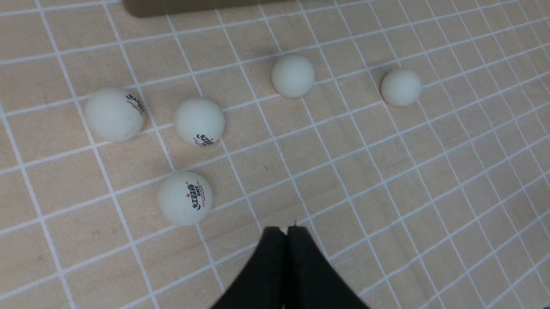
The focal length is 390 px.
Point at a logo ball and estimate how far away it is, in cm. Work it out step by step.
Position in the image: (184, 198)
Opposite edges: (157, 198), (213, 198)
Size in the image = 213 - 157 = 56 px
True size ≈ 3.9 cm
Distance = focal length × true size / size in the image = 390 × 3.9 / 56 = 27.2 cm
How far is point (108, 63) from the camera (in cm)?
32.0
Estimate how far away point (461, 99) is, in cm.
48.5
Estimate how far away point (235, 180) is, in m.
0.34
